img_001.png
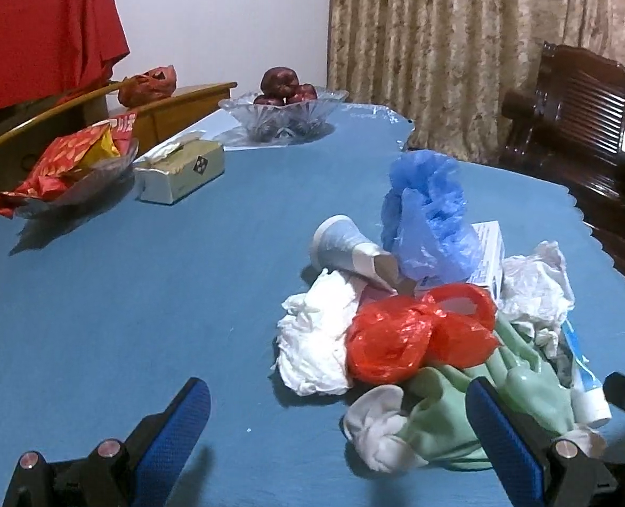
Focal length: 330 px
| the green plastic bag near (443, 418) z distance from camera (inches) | 4.8 |
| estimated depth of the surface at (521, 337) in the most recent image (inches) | 7.6 |
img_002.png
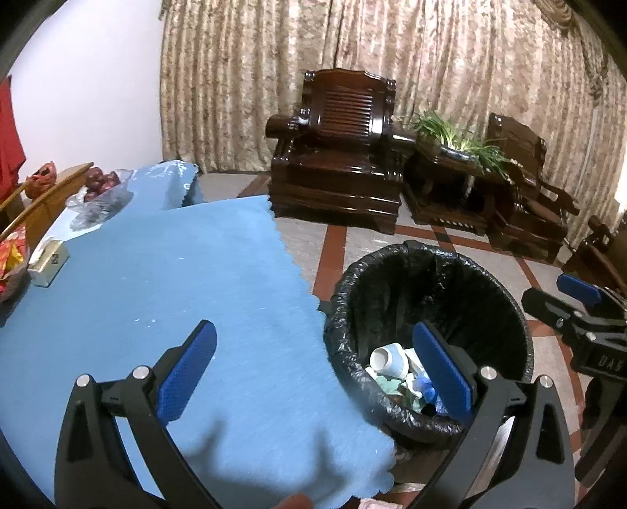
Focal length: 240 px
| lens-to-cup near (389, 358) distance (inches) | 16.7 |
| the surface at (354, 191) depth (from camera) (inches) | 52.6 |
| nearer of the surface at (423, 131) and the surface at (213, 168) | surface at (423, 131) |
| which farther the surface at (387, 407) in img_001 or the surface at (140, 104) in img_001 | surface at (140, 104) in img_001 |
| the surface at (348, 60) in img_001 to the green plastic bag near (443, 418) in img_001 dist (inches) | 103.5 |
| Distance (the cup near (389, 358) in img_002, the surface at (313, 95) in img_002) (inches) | 71.6 |
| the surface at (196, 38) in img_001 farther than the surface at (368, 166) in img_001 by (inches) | 37.3 |
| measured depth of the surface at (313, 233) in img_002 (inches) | 54.6 |
